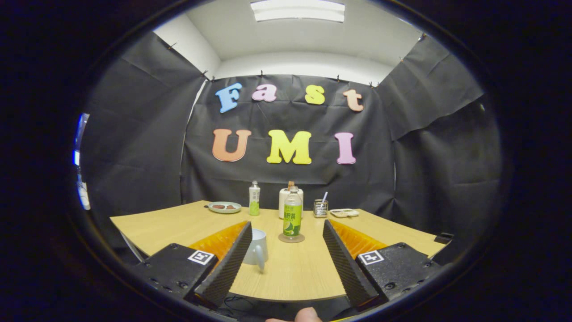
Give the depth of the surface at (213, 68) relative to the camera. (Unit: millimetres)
1183 millimetres
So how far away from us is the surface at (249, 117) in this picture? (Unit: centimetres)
110.2 centimetres
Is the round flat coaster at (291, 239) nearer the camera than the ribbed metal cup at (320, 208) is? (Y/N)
Y
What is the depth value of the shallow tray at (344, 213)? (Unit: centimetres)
74.5 centimetres
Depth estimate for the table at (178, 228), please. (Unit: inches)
14.7 inches
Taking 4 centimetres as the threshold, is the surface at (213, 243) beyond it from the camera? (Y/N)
Y
